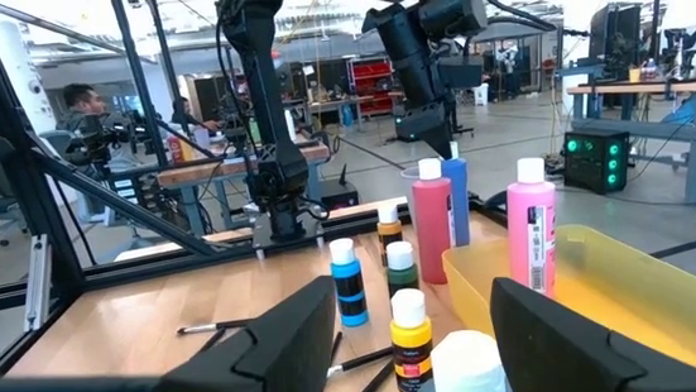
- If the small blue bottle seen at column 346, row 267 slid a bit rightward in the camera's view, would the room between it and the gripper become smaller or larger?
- smaller
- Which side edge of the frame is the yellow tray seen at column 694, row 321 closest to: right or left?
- right
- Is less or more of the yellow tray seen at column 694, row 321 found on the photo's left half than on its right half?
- less
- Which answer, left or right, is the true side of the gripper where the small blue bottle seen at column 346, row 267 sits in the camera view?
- left
